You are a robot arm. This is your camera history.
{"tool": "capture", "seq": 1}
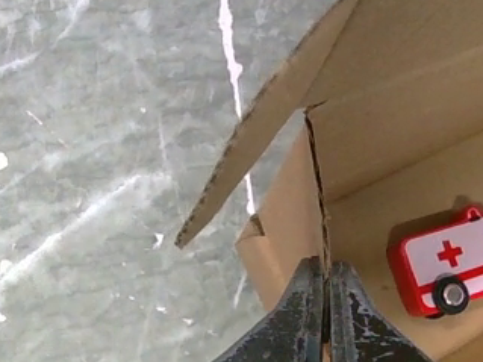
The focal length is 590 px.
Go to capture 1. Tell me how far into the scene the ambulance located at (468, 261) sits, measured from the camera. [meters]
The camera is 0.250 meters from the ambulance located at (468, 261).

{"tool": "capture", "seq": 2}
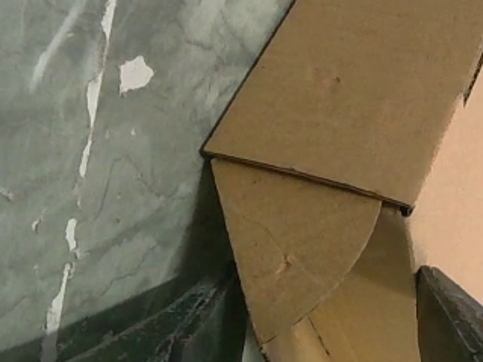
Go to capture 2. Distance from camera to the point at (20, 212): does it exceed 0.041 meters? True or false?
true

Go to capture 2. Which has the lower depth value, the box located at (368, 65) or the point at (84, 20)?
It's the point at (84, 20).

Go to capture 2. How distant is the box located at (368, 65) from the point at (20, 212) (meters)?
Around 0.080 meters, point to point.

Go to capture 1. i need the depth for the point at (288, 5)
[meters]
Roughly 0.291 meters.

